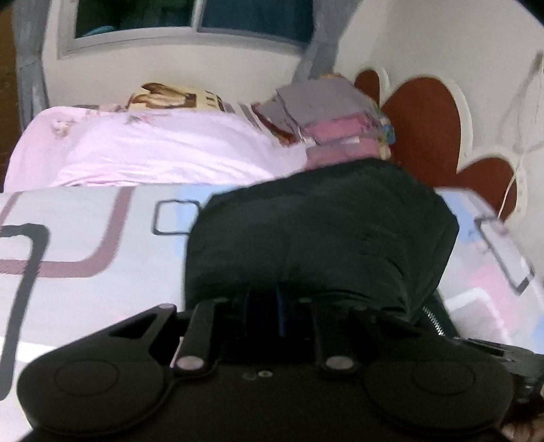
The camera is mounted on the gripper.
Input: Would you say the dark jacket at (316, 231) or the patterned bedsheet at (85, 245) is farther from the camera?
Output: the patterned bedsheet
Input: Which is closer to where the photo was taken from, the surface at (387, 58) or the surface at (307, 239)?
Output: the surface at (307, 239)
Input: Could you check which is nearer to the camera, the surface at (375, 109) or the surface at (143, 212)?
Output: the surface at (143, 212)
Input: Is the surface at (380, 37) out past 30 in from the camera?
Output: yes
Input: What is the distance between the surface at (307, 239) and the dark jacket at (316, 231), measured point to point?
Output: approximately 0.3 in
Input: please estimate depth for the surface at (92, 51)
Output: approximately 34.9 in
